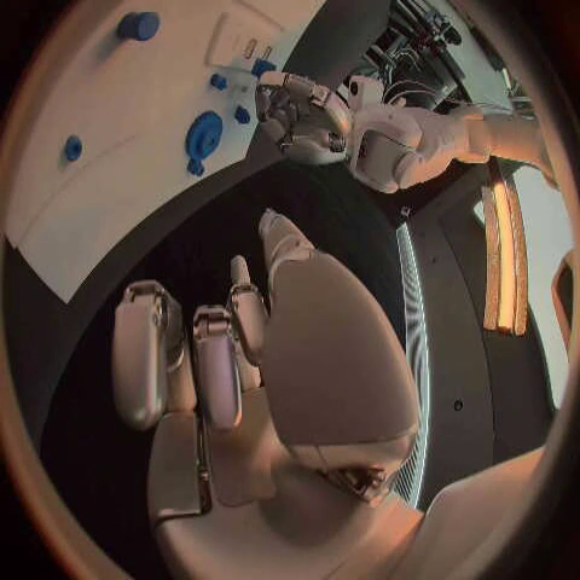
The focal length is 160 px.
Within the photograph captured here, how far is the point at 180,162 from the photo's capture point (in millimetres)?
174

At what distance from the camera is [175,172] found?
178mm

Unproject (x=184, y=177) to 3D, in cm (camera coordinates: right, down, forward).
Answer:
(-15.6, -13.8, 20.0)

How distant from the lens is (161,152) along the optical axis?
0.437 feet

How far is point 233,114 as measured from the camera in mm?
193

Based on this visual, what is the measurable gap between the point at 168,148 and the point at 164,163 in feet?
0.060

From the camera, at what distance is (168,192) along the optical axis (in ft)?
0.624

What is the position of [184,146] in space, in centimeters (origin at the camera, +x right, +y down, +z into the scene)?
(-13.4, -15.2, 16.0)

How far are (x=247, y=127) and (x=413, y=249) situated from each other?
2.063 m

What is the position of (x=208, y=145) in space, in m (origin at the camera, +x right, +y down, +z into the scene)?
(-0.106, -0.158, 0.177)

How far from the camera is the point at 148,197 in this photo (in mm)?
157

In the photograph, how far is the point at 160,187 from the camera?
169mm

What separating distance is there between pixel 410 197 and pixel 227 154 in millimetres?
2421

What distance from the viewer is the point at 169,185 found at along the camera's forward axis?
0.183 meters

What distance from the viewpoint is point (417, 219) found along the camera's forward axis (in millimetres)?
1681
